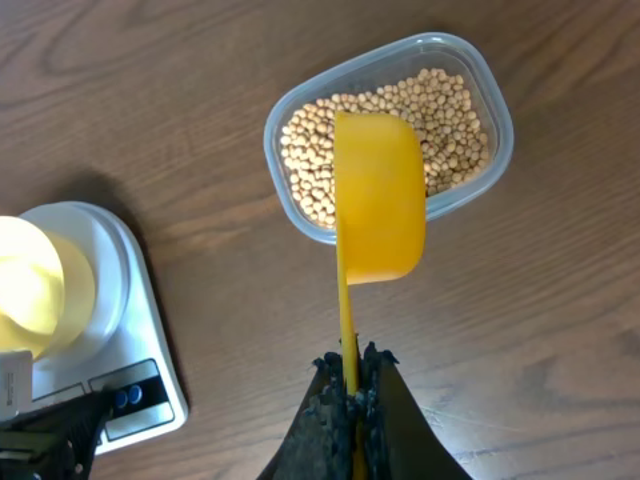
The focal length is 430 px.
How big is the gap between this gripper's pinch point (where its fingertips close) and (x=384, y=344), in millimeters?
255

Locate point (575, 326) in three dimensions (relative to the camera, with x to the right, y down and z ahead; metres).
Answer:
(0.188, 0.063, 0.308)

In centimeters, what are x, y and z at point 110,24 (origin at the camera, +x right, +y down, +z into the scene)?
(-20.9, -21.5, 44.0)

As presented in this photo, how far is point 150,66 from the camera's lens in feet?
1.387

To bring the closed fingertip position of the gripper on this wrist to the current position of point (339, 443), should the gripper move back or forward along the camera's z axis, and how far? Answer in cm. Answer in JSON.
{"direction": "back", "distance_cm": 3.0}

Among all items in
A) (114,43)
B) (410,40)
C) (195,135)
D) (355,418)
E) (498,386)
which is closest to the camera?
(355,418)

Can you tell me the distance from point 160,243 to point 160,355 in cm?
9.9

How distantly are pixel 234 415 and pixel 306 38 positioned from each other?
0.333 metres

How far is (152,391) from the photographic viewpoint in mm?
365

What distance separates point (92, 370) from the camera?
377 mm

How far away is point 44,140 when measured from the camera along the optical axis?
44.3 cm

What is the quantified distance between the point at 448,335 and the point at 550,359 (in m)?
0.075

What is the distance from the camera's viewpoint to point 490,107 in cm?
27.5

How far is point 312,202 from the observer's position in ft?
0.972

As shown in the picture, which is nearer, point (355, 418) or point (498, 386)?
point (355, 418)

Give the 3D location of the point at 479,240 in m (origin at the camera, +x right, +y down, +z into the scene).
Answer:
(0.125, 0.001, 0.331)

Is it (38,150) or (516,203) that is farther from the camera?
(38,150)

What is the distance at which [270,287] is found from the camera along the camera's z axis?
36.9cm

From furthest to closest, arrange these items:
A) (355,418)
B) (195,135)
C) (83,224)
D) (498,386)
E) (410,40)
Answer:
(195,135), (83,224), (498,386), (410,40), (355,418)

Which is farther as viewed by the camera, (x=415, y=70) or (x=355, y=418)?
(x=415, y=70)

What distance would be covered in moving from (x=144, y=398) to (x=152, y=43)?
32.8cm

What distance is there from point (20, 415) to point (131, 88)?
293mm

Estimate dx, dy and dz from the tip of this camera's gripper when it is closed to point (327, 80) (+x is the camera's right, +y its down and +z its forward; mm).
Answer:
(0, -145, 204)

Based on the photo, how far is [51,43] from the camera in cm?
45.5

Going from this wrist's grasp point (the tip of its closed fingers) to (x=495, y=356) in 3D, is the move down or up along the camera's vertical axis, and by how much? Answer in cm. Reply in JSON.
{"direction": "down", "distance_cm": 5.4}

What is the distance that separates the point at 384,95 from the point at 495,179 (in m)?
0.102

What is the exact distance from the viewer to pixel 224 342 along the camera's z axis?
0.374 meters
